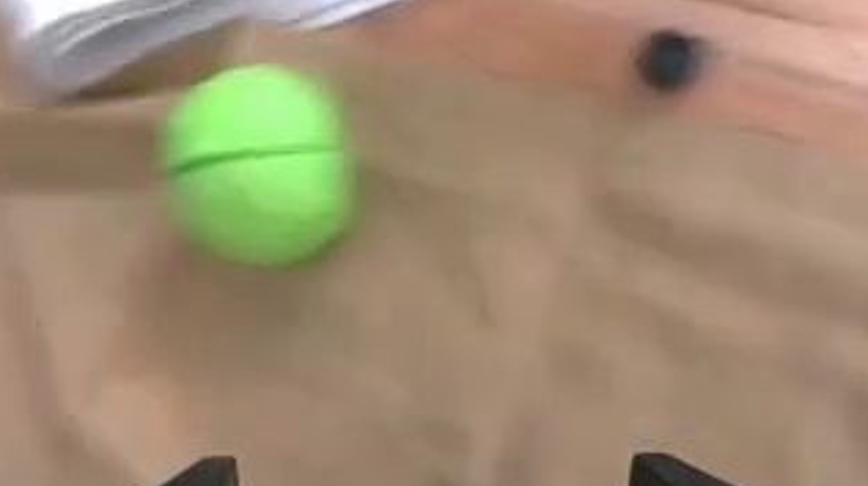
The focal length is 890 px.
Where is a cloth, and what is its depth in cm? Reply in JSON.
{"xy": [627, 281], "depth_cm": 22.6}
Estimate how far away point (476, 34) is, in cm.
24.4
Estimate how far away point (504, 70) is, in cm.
24.0
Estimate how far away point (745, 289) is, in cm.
21.7
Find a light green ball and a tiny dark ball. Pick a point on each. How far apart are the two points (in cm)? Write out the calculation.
Light green ball: at (262, 171), depth ≈ 22.0 cm
Tiny dark ball: at (668, 59), depth ≈ 21.9 cm
Offset across the image ≈ 10.4 cm
Depth offset = 22.0 - 21.9 = 0.1 cm
Distance = √(offset across the image² + depth offset²) = √(10.4² + 0.1²) = 10.4 cm
